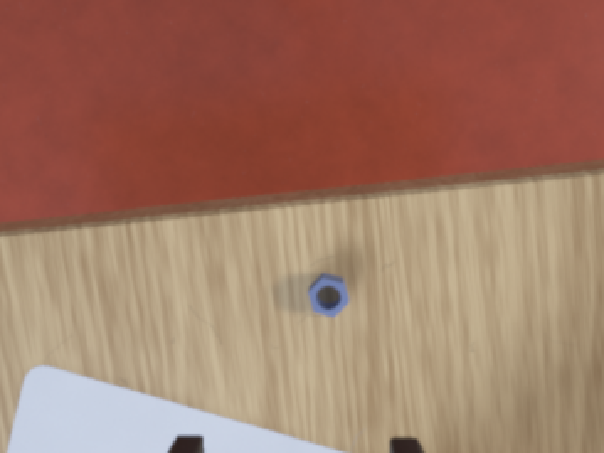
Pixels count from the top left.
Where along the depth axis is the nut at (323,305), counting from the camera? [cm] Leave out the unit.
32.0
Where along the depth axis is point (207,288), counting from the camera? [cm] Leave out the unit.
32.6
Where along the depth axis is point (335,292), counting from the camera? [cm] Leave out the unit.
32.3
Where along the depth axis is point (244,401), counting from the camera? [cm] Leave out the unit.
33.7
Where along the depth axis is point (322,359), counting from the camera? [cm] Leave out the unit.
33.0
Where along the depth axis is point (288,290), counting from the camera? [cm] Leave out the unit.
32.4
